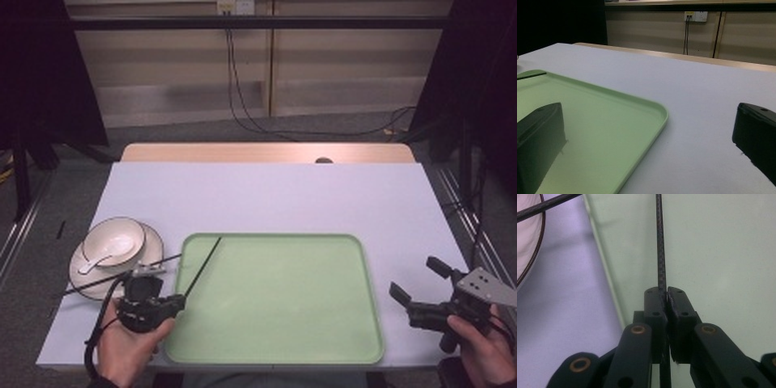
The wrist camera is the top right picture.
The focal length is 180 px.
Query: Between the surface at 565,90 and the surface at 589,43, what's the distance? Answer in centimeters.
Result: About 51.9 centimeters
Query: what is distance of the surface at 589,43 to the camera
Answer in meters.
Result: About 0.788 meters
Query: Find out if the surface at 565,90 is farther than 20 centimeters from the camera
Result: Yes
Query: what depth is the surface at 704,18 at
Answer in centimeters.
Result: About 139.9 centimeters
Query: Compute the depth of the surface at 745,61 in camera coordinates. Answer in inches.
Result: About 56.4 inches
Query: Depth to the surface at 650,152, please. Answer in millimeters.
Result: About 214 millimeters
